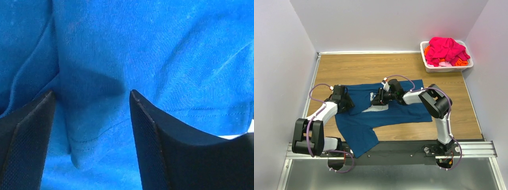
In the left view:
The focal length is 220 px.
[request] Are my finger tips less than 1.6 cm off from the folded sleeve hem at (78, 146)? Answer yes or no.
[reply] No
